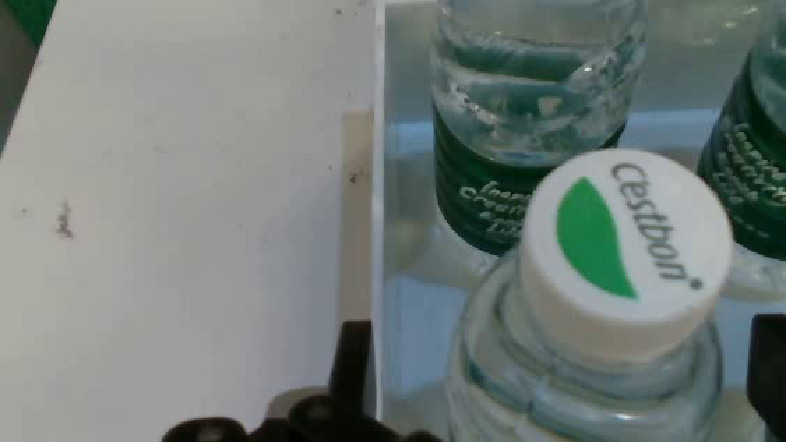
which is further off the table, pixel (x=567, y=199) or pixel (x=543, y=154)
Pixel (x=567, y=199)

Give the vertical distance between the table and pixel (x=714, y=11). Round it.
0.07m

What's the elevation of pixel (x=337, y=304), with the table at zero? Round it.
0.00m

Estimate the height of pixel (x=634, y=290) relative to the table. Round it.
0.19m

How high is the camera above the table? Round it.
0.31m

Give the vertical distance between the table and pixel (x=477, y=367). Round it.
0.14m

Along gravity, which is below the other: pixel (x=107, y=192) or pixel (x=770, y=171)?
Pixel (x=107, y=192)

